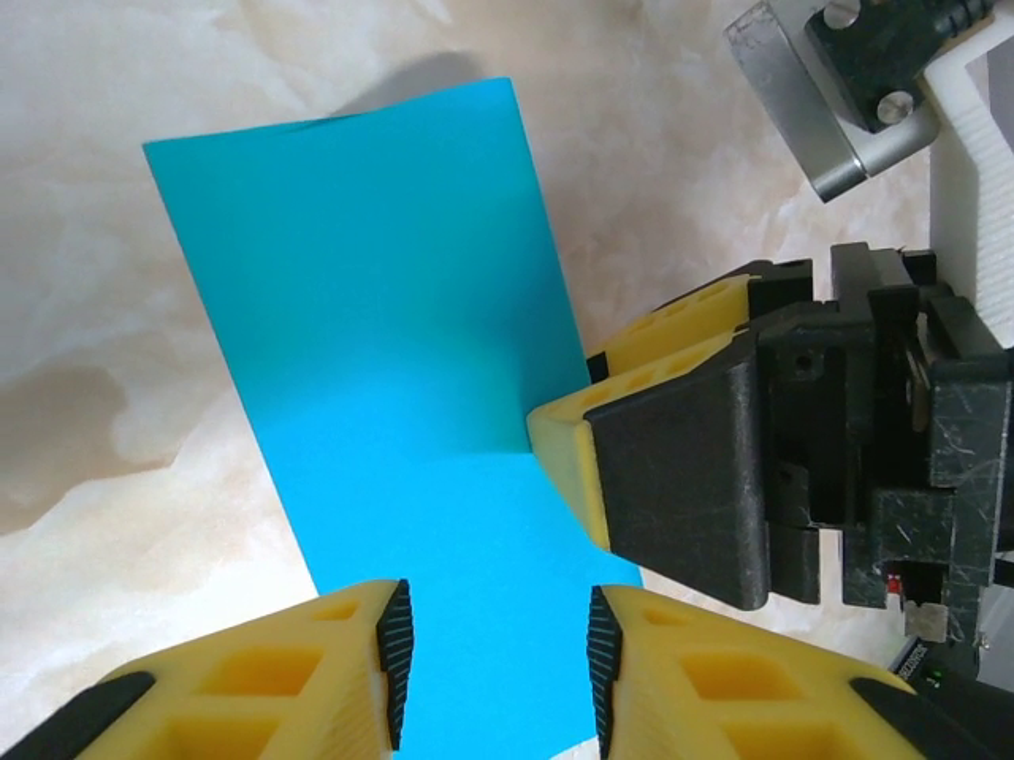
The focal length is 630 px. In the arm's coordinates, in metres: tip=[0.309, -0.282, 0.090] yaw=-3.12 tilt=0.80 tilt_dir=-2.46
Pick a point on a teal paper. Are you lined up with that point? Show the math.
Teal paper: at (371, 254)
Where the gripper would land if lowered straight down: (308, 524)
Error right in the image ~ 0.013 m
Error up in the image ~ 0.067 m
Image right, in the arm's axes = (cos(yaw), sin(yaw)) = (cos(-3.12), sin(-3.12)) = (-1.000, -0.022)
Image up, in the arm's axes = (-sin(yaw), cos(yaw)) = (0.022, -1.000)
Move = error right * image right + error up * image up = 0.013 * (-1.000, -0.022) + 0.067 * (0.022, -1.000) = (-0.012, -0.067) m
New position = tip + move = (0.309, -0.282) + (-0.012, -0.067) = (0.297, -0.349) m
Length of the move = sqrt((-0.012)**2 + (-0.067)**2) = 0.068 m
Lined up (within 0.02 m)? 0.068 >= 0.02, so no
